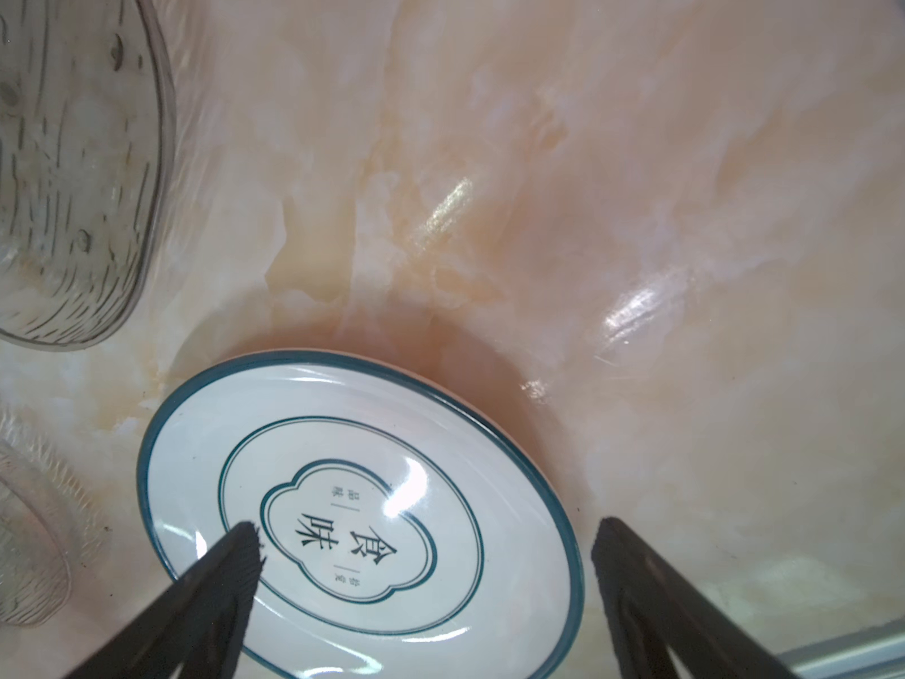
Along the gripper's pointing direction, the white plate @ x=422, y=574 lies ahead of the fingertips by 4.0 cm.
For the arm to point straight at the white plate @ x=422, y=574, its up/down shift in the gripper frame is 7.6 cm down.
